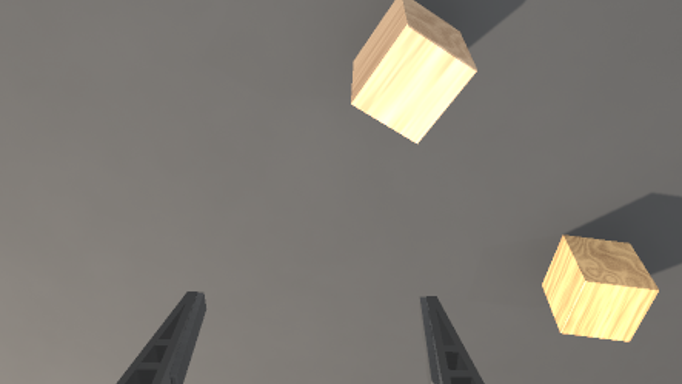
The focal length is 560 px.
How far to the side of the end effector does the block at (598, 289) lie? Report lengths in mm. It's 145 millimeters to the right.
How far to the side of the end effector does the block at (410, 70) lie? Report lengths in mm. It's 34 millimeters to the right.
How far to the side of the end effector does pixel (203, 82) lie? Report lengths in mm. It's 67 millimeters to the left.
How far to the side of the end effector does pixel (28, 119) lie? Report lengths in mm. It's 169 millimeters to the left.
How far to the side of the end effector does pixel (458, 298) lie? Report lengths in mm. It's 82 millimeters to the right.
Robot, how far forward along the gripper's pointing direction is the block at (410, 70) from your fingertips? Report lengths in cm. 10.4 centimeters ahead.
